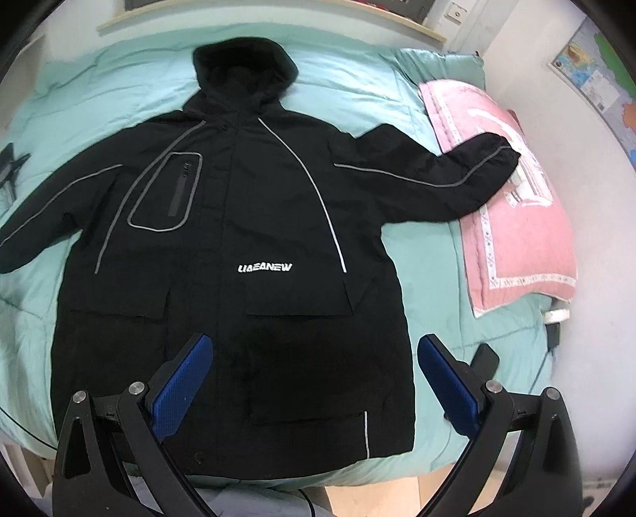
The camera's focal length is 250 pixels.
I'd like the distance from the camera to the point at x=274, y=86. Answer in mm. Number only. 461
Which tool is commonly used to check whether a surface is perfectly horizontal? A spirit level
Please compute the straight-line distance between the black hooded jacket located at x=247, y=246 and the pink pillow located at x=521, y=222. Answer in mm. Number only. 550
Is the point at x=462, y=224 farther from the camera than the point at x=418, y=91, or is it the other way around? point at x=418, y=91
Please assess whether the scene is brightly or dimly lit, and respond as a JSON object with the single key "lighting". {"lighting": "bright"}
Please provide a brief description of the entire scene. A black hooded jacket with pale piping is spread out on a bed with a mint green cover. A pink pillow lies to the right, near a white wall. Two gripper fingers with blue pads extend into the lower part of the view.
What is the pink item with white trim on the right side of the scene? A pillow
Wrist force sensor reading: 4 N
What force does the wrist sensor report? 4 N
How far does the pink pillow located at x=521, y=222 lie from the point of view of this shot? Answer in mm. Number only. 380
